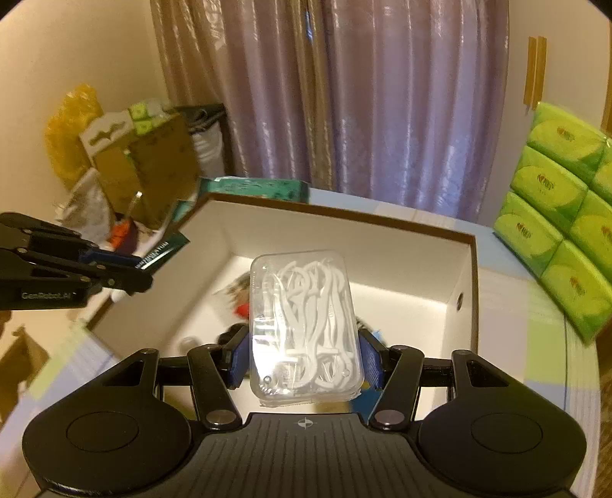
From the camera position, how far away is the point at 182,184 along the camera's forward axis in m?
1.236

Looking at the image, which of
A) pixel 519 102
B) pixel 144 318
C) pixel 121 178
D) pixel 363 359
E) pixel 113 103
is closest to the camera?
pixel 363 359

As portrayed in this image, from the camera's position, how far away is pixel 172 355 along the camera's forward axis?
32.4 centimetres

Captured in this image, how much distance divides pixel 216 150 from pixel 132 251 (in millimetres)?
726

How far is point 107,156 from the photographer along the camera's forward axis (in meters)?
0.909

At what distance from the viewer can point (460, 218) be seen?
1309mm

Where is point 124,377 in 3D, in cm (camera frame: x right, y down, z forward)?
(-5.6, 3.8, 6.9)

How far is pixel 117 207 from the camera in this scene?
3.486ft

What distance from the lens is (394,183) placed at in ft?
4.548

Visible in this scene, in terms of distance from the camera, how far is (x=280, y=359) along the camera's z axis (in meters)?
0.124

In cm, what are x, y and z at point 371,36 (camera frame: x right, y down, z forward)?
(28.2, -93.2, 98.3)

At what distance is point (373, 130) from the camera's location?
1287 millimetres

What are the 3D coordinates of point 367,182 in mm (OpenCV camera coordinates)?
(327, -358, 1483)

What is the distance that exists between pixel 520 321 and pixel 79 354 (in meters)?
0.653

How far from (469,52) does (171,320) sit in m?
1.280

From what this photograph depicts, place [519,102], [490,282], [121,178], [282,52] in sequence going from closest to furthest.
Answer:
1. [490,282]
2. [519,102]
3. [121,178]
4. [282,52]

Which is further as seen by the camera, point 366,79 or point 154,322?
point 366,79

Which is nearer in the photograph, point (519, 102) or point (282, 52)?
point (519, 102)

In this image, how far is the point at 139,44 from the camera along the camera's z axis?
1223 millimetres

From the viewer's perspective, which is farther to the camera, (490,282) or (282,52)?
(282,52)

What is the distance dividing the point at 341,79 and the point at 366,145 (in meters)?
0.362

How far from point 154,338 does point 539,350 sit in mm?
504

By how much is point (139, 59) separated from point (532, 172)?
77.96 inches
